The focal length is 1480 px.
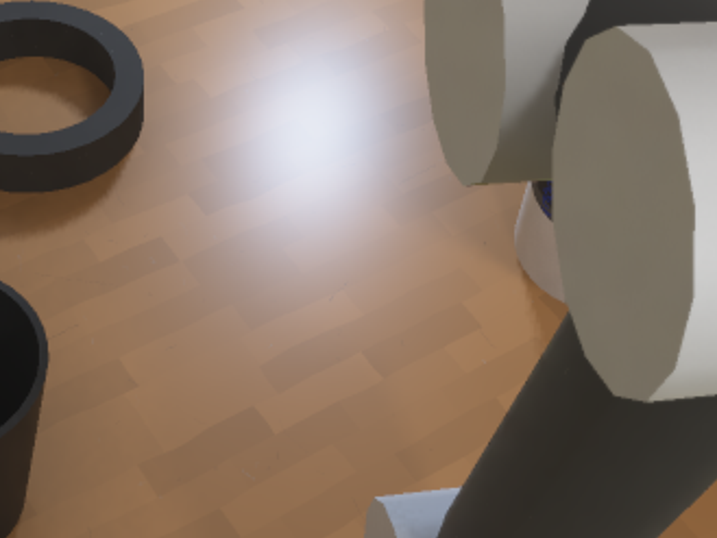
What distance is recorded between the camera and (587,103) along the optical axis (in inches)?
9.51

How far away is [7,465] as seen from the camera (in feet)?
1.638

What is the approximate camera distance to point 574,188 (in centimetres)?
25.1

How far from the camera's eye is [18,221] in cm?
64.8

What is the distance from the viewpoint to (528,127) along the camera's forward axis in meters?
0.283

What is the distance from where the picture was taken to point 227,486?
0.574 m

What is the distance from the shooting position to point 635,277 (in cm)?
22.8
